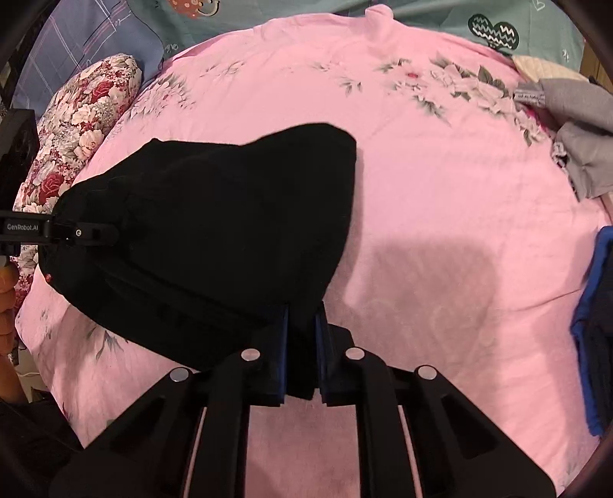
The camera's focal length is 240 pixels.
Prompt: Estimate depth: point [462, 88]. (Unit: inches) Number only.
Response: 8.8

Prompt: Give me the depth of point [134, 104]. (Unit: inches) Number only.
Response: 15.8

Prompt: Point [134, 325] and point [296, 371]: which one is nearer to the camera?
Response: point [296, 371]

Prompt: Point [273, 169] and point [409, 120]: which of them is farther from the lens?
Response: point [409, 120]

